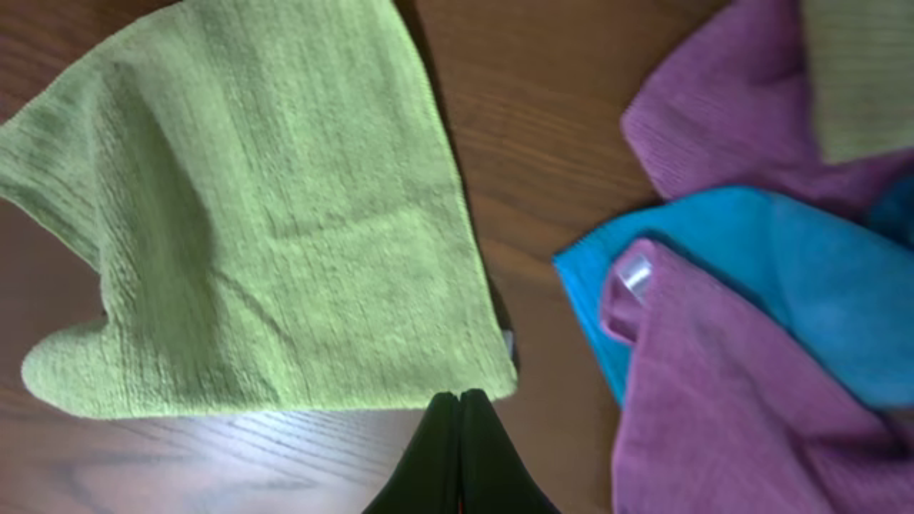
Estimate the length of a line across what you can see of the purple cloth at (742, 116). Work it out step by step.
Real span ~ 12.1 cm
Edges: (686, 42), (808, 202)
Span in the image = sqrt((808 - 686)**2 + (202 - 42)**2) = 201 px
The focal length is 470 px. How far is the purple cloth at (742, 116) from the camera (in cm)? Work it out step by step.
Depth = focal length * real span / span in the image = 470 * 12.1 / 201 = 28.3 cm
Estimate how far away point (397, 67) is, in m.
0.285
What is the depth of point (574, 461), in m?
0.327
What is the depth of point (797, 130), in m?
0.271
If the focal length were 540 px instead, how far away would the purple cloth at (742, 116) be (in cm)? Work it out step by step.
Depth = focal length * real span / span in the image = 540 * 12.1 / 201 = 32.5 cm
